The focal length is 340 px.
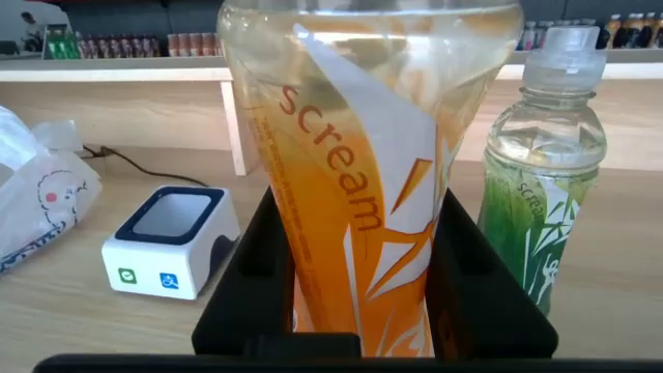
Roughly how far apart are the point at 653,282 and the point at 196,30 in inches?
93.06

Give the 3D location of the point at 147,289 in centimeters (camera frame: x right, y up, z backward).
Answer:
(-17.6, -9.8, -32.2)

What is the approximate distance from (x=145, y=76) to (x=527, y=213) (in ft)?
1.777

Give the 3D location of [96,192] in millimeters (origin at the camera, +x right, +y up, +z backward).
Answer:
(-332, -5, -473)

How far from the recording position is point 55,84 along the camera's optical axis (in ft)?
2.169

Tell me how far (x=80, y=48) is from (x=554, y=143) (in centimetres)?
260.9

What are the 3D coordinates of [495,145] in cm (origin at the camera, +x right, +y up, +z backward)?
(11.2, 2.9, -22.6)

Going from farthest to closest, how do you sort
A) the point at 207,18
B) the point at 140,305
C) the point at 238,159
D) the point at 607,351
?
the point at 207,18, the point at 238,159, the point at 140,305, the point at 607,351

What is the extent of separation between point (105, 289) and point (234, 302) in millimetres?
351

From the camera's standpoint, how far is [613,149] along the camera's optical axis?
516 millimetres

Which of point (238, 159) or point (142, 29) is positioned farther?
point (142, 29)

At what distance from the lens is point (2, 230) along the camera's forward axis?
372mm

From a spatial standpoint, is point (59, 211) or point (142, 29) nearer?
point (59, 211)

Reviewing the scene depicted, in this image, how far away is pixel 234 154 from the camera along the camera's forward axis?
1.800ft

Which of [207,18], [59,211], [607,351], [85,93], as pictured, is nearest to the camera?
[607,351]

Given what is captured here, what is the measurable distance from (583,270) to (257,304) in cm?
40.5

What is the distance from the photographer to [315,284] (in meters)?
0.089

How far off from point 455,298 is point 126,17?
270.3cm

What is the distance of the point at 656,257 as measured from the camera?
1.207 ft

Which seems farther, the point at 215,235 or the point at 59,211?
the point at 59,211

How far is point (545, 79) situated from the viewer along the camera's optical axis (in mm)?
190

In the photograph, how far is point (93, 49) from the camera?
203.0cm

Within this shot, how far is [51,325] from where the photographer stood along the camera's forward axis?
1.007 feet
